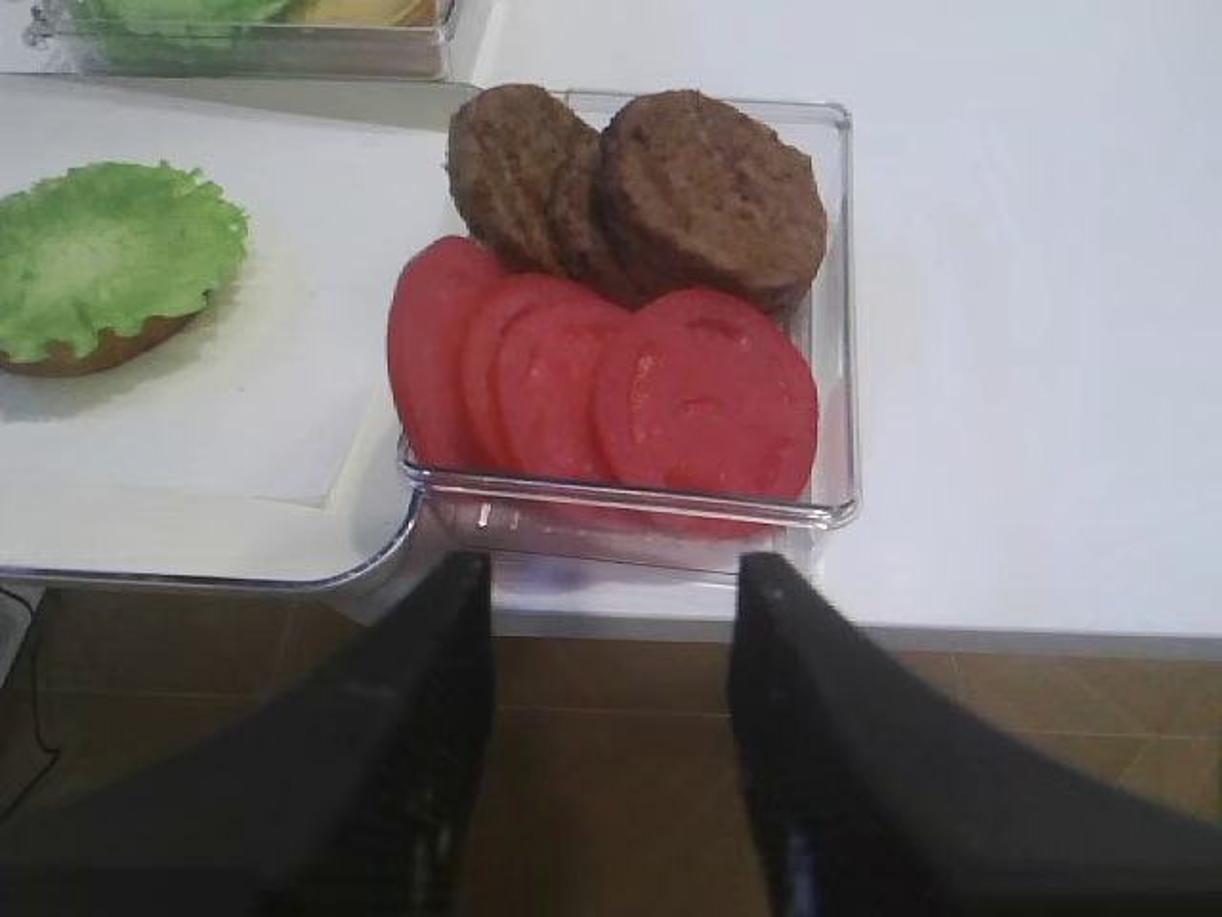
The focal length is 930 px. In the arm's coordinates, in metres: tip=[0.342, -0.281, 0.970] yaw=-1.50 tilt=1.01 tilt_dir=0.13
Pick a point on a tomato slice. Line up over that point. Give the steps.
Tomato slice: pixel (443, 281)
Spot straight below the gripper: (658, 868)
Offset right in the image ≈ -0.060 m
Offset up in the image ≈ 0.154 m
Image right, in the arm's axes = (cos(yaw), sin(yaw)) = (cos(-1.50), sin(-1.50)) = (0.071, -0.997)
Image up, in the arm's axes = (-sin(yaw), cos(yaw)) = (0.997, 0.071)
Move = offset right × image right + offset up × image up = -0.060 × (0.071, -0.997) + 0.154 × (0.997, 0.071) = (0.149, 0.071) m
Target = tip + move = (0.342, -0.281) + (0.149, 0.071) = (0.491, -0.210) m
Length of the move = √(0.149² + 0.071²) = 0.165 m
Lined up already (within 0.02 m)? 0.165 ≥ 0.02, so no
